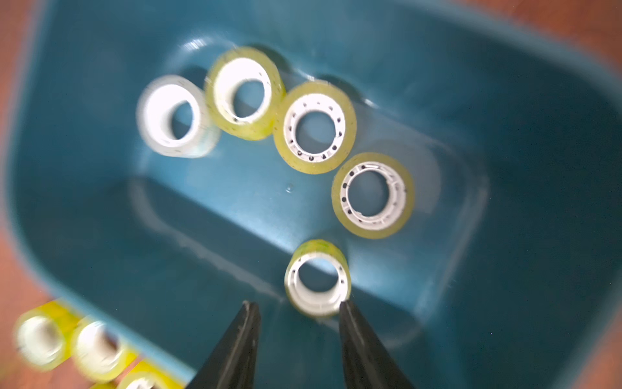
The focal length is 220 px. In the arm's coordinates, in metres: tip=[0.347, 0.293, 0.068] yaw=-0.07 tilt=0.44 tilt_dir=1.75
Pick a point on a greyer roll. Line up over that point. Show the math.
Greyer roll: at (176, 116)
Where the gripper would land: (313, 270)
Gap right in the image ~ -0.095 m
Gap up in the image ~ 0.098 m
Image right, in the arm's axes = (cos(yaw), sin(yaw)) = (cos(-0.07), sin(-0.07)) = (0.998, -0.070)
Image up, in the arm's axes = (-sin(yaw), cos(yaw)) = (0.070, 0.998)
Move = gap right * image right + gap up * image up = -0.095 * (0.998, -0.070) + 0.098 * (0.070, 0.998) = (-0.088, 0.104) m
New position = tip + move = (0.347, 0.293) + (-0.088, 0.104) = (0.259, 0.397) m
Length of the move = sqrt((-0.088)**2 + 0.104**2) = 0.136 m
Lined up before moving (within 0.02 m)? 0.136 >= 0.02, so no
